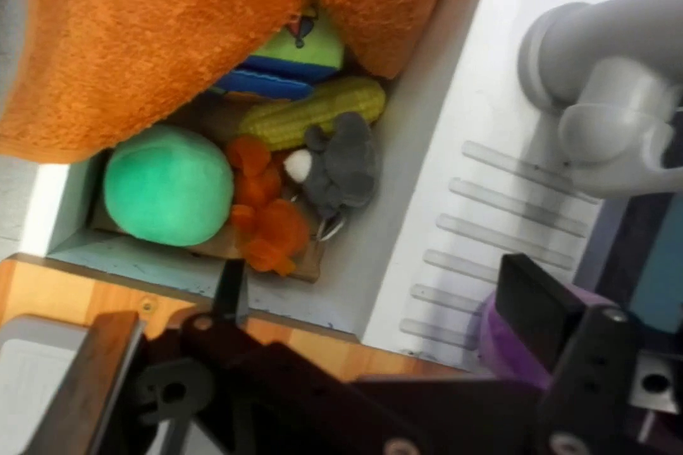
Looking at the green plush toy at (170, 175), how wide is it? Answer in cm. I'd estimate 6.5 centimeters.
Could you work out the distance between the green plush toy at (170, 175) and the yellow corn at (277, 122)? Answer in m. Just about 0.070 meters.
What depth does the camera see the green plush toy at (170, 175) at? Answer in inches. About 9.0 inches from the camera.
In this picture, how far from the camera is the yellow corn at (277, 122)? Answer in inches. The camera is 10.3 inches from the yellow corn at (277, 122).
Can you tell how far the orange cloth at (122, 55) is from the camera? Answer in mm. The camera is 176 millimeters from the orange cloth at (122, 55).
